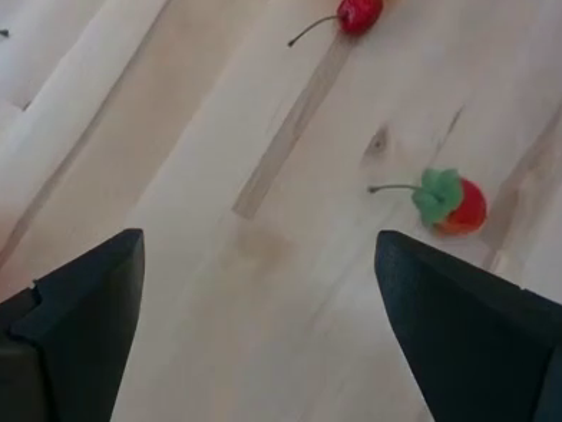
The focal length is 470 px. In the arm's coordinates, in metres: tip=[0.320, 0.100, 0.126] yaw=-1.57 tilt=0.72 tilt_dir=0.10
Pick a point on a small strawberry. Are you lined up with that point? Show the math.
Small strawberry: pixel (450, 204)
Spot straight below the gripper: (263, 298)
Offset right in the image ≈ 0.086 m
Offset up in the image ≈ 0.038 m
Image right, in the arm's axes = (cos(yaw), sin(yaw)) = (cos(-1.57), sin(-1.57)) = (0.001, -1.000)
Image up, in the arm's axes = (-sin(yaw), cos(yaw)) = (1.000, 0.001)
Move = offset right * image right + offset up * image up = 0.086 * (0.001, -1.000) + 0.038 * (1.000, 0.001) = (0.038, -0.086) m
Target = tip + move = (0.320, 0.100) + (0.038, -0.086) = (0.358, 0.014) m
Distance to move = sqrt(0.038^2 + (-0.086)^2) = 0.094 m
Lined up (within 0.02 m)? 0.094 >= 0.02, so no
